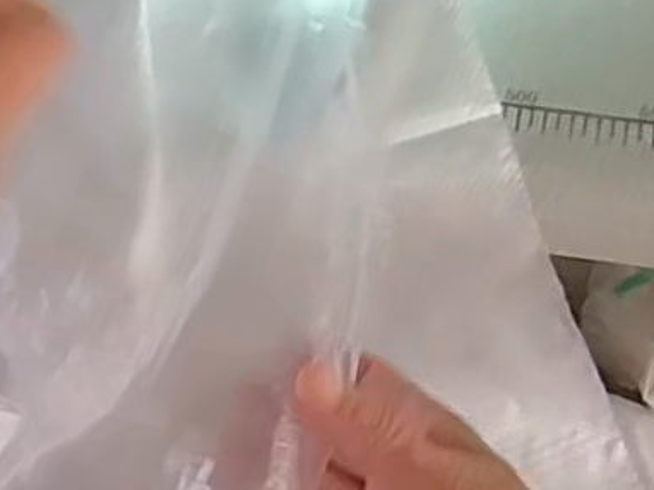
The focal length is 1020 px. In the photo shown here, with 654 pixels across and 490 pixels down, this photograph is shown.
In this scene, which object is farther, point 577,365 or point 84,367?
point 577,365

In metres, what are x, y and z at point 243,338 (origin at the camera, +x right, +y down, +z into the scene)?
(-0.026, 0.029, 0.316)

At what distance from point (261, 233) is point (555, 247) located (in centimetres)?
12.0

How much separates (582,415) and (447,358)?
74 millimetres

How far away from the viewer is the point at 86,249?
357 millimetres

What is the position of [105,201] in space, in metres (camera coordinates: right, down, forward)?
(-0.078, -0.015, 0.363)

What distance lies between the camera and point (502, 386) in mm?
451

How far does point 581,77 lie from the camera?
1.258 ft

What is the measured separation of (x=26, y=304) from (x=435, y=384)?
182 millimetres

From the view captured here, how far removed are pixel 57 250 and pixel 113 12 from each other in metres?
0.09

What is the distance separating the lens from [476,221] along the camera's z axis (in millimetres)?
380

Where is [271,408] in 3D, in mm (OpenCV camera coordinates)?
(-17, 50, 312)

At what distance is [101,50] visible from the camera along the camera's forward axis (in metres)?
0.37

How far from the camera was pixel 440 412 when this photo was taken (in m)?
0.35

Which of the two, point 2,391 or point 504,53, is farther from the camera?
point 504,53

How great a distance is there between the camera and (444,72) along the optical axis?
36.4cm

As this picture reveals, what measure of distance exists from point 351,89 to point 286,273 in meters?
0.07

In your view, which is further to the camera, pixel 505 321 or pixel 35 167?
pixel 505 321

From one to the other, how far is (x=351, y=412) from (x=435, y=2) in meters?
0.16

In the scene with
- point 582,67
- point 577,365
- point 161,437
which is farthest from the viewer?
point 577,365

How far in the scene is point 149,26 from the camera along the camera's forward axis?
1.221 feet

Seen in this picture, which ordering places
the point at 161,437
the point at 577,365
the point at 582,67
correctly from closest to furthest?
the point at 161,437 < the point at 582,67 < the point at 577,365

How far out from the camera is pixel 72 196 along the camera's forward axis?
36.3 cm
